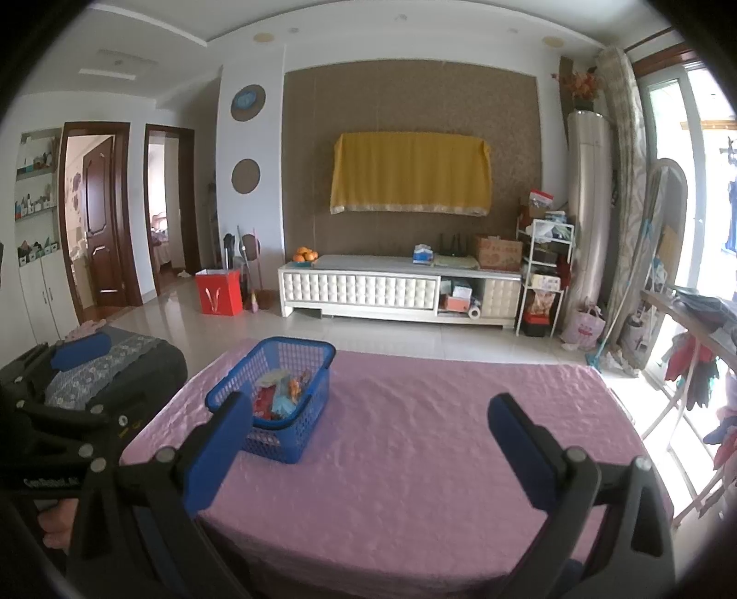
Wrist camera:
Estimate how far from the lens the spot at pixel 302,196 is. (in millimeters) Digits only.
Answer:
2043
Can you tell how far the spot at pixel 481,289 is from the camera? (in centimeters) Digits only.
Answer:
181.3
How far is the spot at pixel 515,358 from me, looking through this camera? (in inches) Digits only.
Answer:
60.5
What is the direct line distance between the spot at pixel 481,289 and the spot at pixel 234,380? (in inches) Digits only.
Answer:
66.7
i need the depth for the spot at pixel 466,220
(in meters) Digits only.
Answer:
1.904
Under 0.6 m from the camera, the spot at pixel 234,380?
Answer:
yes
